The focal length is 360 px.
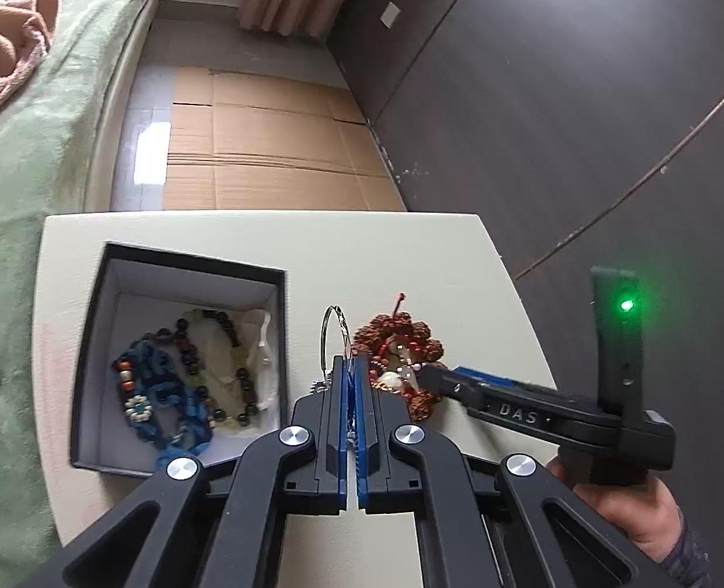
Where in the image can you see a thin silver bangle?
(334, 335)

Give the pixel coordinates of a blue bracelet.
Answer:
(159, 386)

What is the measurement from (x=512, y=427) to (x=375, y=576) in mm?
142

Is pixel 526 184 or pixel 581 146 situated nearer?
pixel 581 146

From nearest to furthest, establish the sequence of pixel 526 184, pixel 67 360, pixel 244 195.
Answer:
pixel 67 360 → pixel 526 184 → pixel 244 195

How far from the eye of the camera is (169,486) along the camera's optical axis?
0.058 metres

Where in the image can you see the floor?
[241, 52]

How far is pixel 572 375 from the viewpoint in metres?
0.658

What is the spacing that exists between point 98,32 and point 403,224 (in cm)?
52.1

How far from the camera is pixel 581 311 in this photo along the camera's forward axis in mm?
636

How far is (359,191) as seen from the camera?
1.029 m

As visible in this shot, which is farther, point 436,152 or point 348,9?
point 348,9

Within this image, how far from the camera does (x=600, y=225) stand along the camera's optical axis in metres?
0.583

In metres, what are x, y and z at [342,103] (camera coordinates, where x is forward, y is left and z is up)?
(1.229, 0.070, 0.724)

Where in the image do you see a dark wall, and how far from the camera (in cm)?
(608,105), 51.2 cm

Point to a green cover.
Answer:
(14, 146)

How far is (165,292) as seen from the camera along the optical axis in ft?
0.659

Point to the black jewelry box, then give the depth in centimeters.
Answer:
(101, 426), 15.5 centimeters

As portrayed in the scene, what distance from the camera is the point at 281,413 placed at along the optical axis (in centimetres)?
17.0

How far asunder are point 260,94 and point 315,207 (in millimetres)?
520

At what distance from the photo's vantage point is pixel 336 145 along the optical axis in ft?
3.576

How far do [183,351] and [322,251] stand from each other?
0.465 feet

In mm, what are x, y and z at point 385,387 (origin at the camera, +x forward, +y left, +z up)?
(249, -17, -66)
